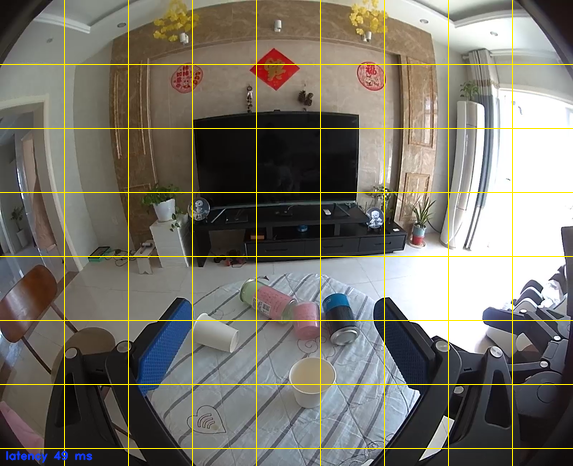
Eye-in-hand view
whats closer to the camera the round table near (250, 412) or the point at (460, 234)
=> the round table near (250, 412)
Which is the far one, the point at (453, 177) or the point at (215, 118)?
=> the point at (453, 177)
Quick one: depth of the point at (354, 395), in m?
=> 0.31 m
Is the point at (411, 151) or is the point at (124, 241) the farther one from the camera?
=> the point at (124, 241)
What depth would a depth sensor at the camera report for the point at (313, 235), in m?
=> 1.94 m
